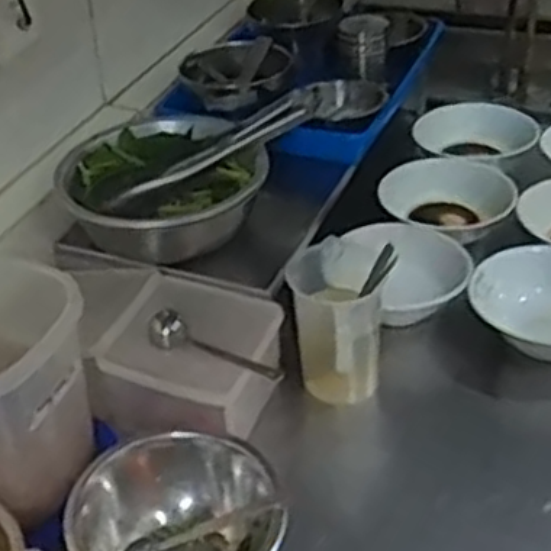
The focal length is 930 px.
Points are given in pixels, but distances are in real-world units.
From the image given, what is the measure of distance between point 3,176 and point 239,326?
0.279m

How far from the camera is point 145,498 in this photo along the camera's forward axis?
78.1 cm

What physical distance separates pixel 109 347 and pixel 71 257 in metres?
0.152

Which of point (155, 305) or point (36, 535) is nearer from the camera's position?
point (36, 535)

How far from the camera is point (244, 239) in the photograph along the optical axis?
3.372 feet

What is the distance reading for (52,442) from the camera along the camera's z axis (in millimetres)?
813

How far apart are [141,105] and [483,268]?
0.454 m

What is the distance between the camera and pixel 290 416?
0.873m

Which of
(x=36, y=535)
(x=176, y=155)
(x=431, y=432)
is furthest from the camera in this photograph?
(x=176, y=155)

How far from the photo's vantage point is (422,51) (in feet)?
3.789

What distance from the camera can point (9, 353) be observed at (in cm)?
82.0

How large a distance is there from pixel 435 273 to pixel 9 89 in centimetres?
47.4

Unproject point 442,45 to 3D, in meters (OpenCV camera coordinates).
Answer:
(0.263, -0.363, 1.482)

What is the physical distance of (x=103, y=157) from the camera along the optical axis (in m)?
0.981

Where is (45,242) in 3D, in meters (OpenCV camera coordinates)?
(-0.238, -0.033, 0.949)

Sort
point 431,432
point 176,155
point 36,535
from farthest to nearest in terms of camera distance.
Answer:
point 176,155 > point 431,432 > point 36,535

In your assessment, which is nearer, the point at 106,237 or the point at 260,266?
the point at 106,237

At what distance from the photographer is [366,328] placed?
86.8 centimetres

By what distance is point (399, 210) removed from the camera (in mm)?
1113

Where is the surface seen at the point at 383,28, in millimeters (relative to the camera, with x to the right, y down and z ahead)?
(129, -295, 1111)

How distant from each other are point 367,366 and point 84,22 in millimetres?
494

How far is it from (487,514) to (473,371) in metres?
0.154

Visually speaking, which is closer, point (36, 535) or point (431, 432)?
point (36, 535)
